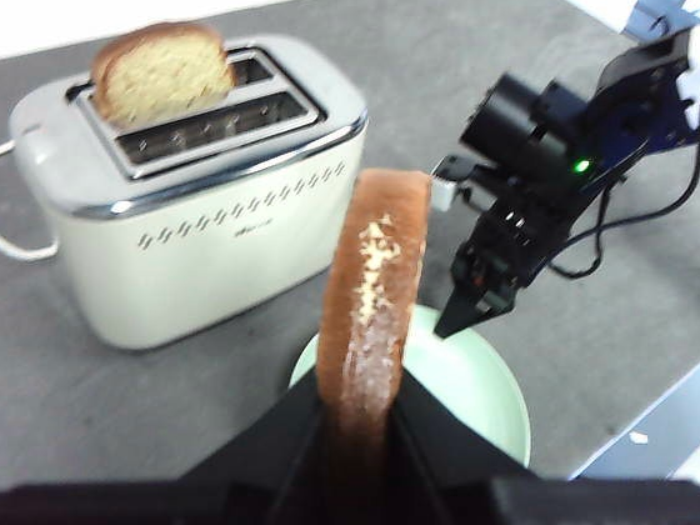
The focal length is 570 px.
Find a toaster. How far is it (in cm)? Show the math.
Location: (185, 219)
Edges: (56, 236), (362, 101)
Apparent span = √((362 − 56)² + (236 − 101)²) = 334 px
True span ≈ 24.5 cm
Depth = focal length × true span / apparent span = 570 × 24.5 / 334 = 41.8 cm
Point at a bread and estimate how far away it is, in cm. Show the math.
Location: (163, 71)
Edges: (95, 90), (224, 53)
Apparent span = √((224 − 95)² + (90 − 53)²) = 134 px
True span ≈ 9.9 cm
Depth = focal length × true span / apparent span = 570 × 9.9 / 134 = 42.1 cm
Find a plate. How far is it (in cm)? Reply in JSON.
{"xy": [460, 368], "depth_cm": 51.0}
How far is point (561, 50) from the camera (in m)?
0.928
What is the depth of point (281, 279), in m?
0.515
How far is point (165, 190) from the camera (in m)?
0.368
